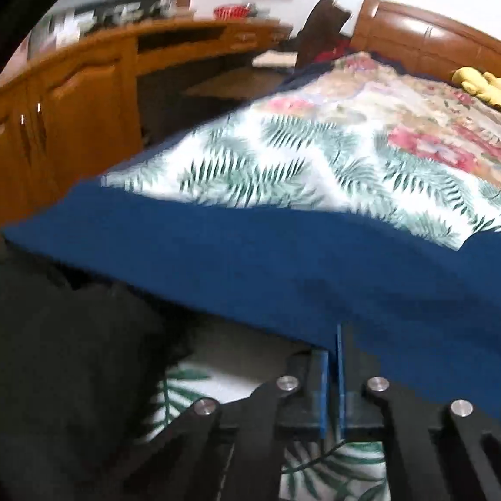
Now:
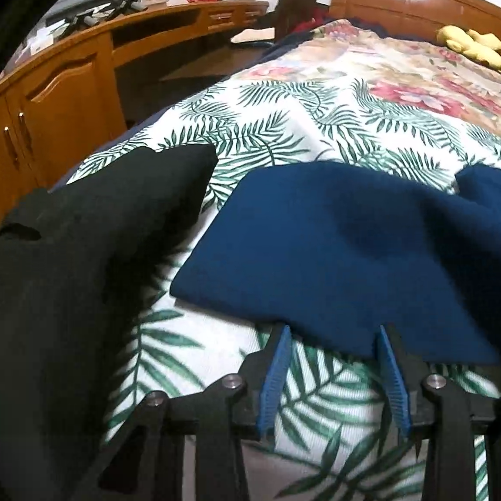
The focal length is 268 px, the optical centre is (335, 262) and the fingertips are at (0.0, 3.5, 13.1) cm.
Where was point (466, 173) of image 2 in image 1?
[474, 239]
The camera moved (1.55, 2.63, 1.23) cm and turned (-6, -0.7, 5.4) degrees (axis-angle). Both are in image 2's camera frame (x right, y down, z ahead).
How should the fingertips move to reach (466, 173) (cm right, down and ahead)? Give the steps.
In image 1: (474, 239)
Lens distortion: too large to triangulate
Estimated depth ≈ 23.3 cm
Right of the camera ≈ 13.0 cm
Down from the camera ≈ -8.8 cm
From the fingertips = (right, down, depth) − fingertips = (13.0, -8.8, 23.3) − (0.0, 3.5, 13.1) = (13.0, -12.3, 10.2) cm
Is that point where the fingertips would close? no
